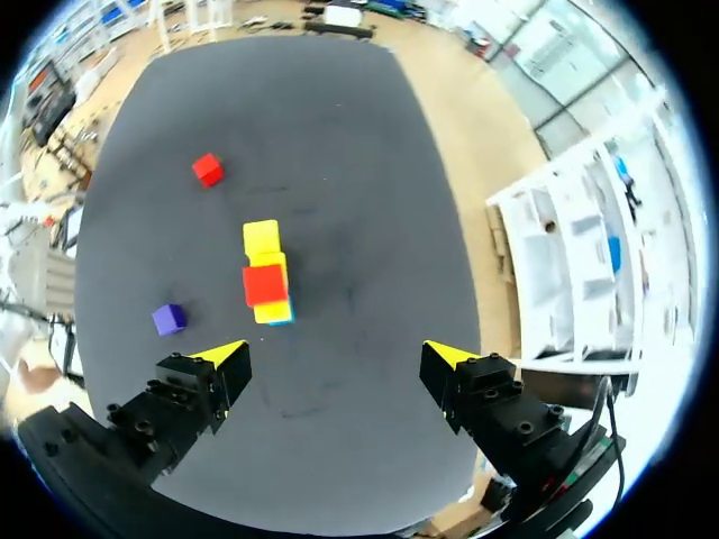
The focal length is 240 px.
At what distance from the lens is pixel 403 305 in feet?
1.048

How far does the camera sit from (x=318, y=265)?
0.303 m

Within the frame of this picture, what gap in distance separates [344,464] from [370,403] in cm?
11.1

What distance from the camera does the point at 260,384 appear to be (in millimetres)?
254

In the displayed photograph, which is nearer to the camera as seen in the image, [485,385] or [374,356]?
[485,385]

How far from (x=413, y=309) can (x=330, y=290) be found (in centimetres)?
12.2

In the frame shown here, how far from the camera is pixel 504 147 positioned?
1601 mm

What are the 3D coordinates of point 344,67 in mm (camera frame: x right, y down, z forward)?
(-1, -427, 394)

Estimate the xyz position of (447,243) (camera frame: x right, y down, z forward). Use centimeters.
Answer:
(16.6, -3.0, 35.8)

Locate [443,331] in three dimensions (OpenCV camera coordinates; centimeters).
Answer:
(14.8, 10.6, 32.6)

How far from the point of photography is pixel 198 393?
58 millimetres

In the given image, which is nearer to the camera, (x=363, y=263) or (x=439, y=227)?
(x=363, y=263)

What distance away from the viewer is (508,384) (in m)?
0.061

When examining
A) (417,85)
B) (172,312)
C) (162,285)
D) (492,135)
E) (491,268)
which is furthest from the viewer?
(492,135)

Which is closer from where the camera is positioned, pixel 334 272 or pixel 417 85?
pixel 334 272

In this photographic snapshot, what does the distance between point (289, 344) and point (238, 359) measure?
188mm

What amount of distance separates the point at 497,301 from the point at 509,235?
42.4 cm

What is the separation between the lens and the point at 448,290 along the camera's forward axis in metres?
0.342

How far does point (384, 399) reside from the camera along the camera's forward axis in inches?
11.28

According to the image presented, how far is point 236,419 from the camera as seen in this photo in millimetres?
234

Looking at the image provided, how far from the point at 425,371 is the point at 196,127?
17.62 inches

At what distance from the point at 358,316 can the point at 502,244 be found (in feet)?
4.632

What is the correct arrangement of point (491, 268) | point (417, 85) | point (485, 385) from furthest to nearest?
1. point (417, 85)
2. point (491, 268)
3. point (485, 385)
